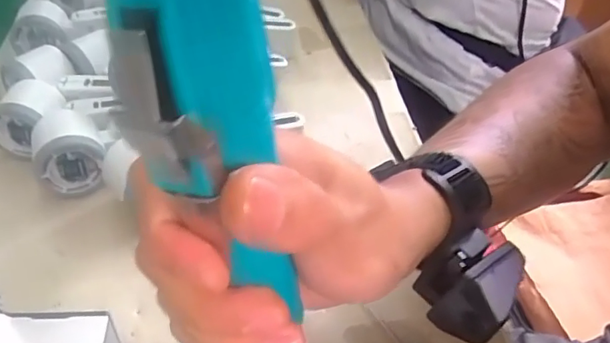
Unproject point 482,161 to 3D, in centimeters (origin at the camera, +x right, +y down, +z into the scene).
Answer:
(9.4, -0.5, 29.2)

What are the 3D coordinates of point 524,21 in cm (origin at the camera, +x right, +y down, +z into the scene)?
(27.8, -19.3, 70.6)

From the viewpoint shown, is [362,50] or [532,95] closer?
[532,95]

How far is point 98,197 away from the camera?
416mm

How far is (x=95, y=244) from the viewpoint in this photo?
386mm

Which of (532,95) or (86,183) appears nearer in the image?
(532,95)

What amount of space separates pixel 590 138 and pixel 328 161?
23.1 centimetres

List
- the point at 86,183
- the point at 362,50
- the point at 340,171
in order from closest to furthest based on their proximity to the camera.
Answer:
the point at 340,171, the point at 86,183, the point at 362,50

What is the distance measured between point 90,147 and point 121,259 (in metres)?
0.094

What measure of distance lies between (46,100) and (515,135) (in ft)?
1.250

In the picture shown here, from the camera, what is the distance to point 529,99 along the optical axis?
33.7 centimetres

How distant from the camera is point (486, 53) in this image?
73.8 centimetres

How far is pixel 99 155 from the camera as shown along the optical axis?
1.329 ft

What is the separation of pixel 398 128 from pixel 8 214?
0.350 m

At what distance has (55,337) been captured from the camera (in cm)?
24.8

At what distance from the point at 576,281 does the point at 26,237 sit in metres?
1.239

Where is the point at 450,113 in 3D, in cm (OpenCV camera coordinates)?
(20.2, -8.1, 75.9)

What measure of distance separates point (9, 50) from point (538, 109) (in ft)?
1.708

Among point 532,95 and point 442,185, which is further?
point 532,95

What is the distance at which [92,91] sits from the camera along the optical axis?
1.513ft

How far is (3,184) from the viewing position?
0.425 metres

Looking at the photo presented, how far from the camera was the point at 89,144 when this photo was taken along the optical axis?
396mm

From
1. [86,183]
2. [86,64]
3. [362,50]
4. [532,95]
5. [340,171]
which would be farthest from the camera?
[362,50]
